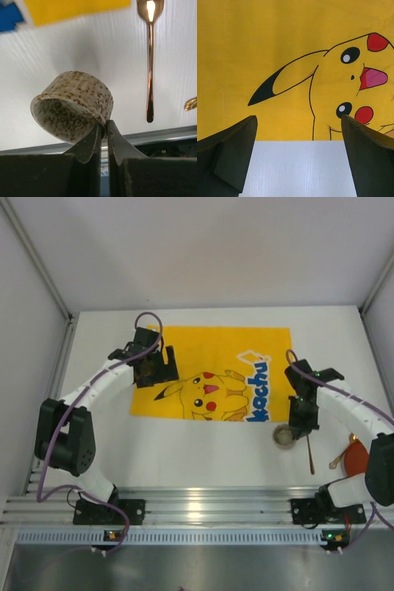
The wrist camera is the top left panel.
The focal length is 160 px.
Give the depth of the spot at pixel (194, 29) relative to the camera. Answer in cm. roughly 15.4 centimetres
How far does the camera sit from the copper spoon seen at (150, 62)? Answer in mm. roughly 179 millimetres
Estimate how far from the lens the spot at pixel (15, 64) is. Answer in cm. roughly 18.7 centimetres
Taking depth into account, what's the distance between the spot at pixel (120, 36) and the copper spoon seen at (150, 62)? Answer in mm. roughly 46 millimetres
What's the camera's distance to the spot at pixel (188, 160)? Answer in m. roughly 0.032 metres
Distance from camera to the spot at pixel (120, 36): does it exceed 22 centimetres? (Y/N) N
